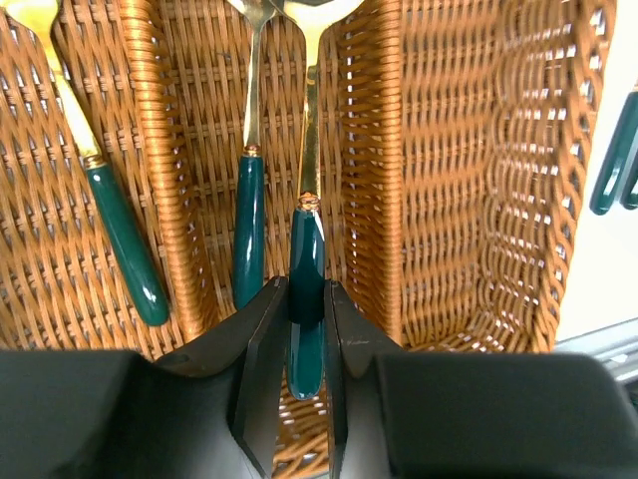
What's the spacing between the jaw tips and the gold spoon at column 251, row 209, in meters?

roughly 0.052 meters

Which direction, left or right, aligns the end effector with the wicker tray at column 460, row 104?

right

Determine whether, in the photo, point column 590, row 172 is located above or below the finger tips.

above

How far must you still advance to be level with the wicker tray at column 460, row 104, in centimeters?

roughly 11.3 centimeters

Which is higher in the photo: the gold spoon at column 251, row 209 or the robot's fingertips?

the gold spoon at column 251, row 209

